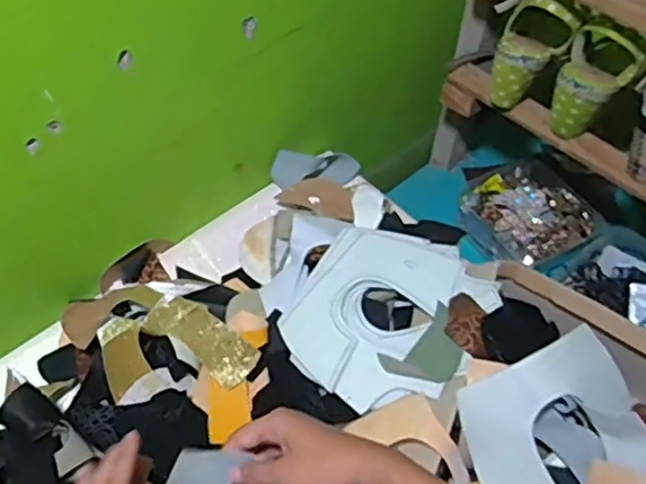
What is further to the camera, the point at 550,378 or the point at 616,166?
the point at 616,166

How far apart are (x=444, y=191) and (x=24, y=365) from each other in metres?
0.714

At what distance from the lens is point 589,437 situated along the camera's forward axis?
647 millimetres

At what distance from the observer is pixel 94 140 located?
0.674m

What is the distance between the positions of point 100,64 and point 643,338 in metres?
0.581

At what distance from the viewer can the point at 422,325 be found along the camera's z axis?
71.7cm

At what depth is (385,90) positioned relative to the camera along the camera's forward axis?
99.0 cm

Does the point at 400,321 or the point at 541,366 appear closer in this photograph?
the point at 541,366

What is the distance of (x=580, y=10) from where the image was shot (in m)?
0.785

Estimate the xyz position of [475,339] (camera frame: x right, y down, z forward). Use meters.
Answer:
(0.141, 0.089, 0.671)

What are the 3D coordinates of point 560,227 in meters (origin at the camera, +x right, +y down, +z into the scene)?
(0.336, -0.025, 1.012)

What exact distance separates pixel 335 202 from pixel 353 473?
413 mm

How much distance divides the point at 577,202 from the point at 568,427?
46.9 cm

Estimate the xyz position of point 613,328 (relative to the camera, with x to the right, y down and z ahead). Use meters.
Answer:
(0.281, 0.081, 0.705)

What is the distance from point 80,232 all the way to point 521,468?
499 millimetres

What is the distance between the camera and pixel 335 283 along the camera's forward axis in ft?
2.484

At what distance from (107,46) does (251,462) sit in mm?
392

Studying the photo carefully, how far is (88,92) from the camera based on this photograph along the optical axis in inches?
24.84

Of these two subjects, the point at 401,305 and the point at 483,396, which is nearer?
the point at 483,396

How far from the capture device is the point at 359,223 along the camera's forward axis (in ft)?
2.798

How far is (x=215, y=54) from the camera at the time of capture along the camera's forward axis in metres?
0.708
